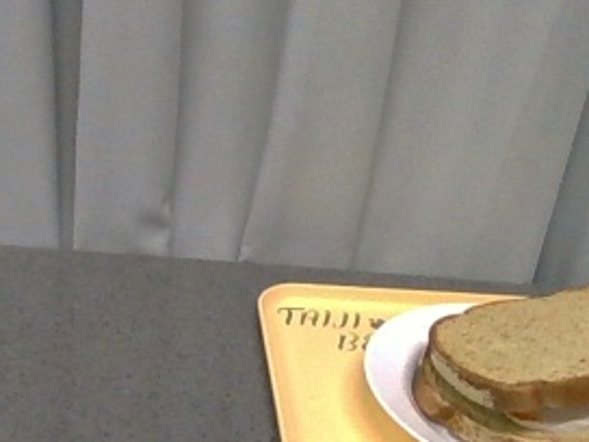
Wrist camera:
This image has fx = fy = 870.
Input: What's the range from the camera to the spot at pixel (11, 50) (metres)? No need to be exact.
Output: Around 0.65 m.
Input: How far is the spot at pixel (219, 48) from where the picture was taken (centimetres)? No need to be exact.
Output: Depth: 68 cm.
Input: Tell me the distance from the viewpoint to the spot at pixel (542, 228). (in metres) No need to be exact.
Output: The camera is 0.77 m from the spot at pixel (542, 228).
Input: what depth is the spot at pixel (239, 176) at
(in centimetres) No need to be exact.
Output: 73 cm.
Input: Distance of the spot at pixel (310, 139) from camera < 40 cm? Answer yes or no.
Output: no
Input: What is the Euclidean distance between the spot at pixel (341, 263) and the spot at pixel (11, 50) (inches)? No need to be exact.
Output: It's about 13 in.
